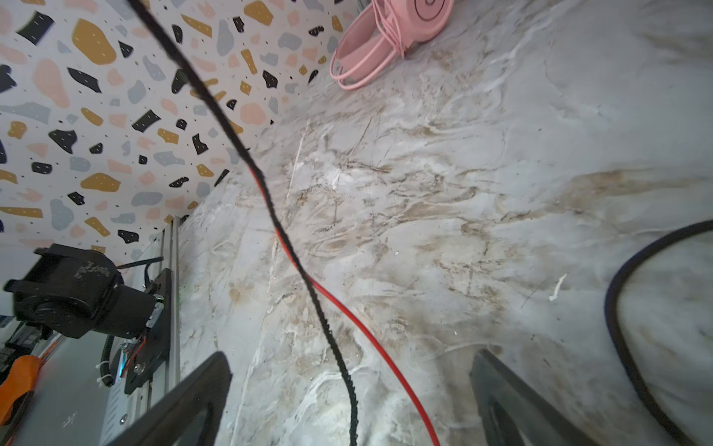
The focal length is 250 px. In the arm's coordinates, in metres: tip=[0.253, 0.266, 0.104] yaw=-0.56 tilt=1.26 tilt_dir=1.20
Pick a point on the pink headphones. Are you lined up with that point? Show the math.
Pink headphones: pixel (407, 20)
Spot straight below the gripper: (425, 400)
Offset right in the picture: about 0.084 m (as if seen from straight overhead; perspective puts the point's pixel left of the landing spot)
Offset up in the picture: about 0.410 m
Picture right, in the arm's axes = (cos(yaw), sin(yaw)) = (cos(-0.56), sin(-0.56)) = (0.847, -0.531)
Picture up, in the arm's axes = (-sin(yaw), cos(yaw)) = (0.531, 0.847)
Move = offset right * picture right + offset up * picture up = 0.084 * (0.847, -0.531) + 0.410 * (0.531, 0.847) = (0.289, 0.303) m
New position = tip + move = (0.253, 0.266) + (0.289, 0.303) = (0.542, 0.569) m
Distance to move = sqrt(0.289^2 + 0.303^2) = 0.419 m
Lined up (within 0.02 m)? 0.419 >= 0.02, so no
